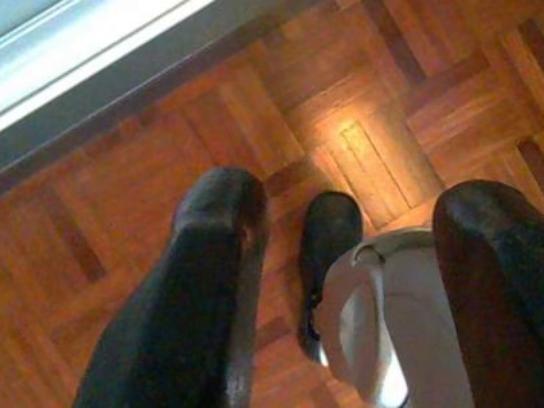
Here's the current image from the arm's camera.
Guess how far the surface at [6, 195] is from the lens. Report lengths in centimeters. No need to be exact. 67 centimeters
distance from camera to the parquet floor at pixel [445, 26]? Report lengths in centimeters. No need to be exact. 64 centimeters
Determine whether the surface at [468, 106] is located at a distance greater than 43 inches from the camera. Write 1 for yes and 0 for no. 0
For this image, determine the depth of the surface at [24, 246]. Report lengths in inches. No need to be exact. 27 inches
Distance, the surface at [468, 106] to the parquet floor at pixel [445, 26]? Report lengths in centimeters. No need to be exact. 10 centimeters
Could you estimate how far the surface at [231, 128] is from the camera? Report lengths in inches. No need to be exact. 26 inches
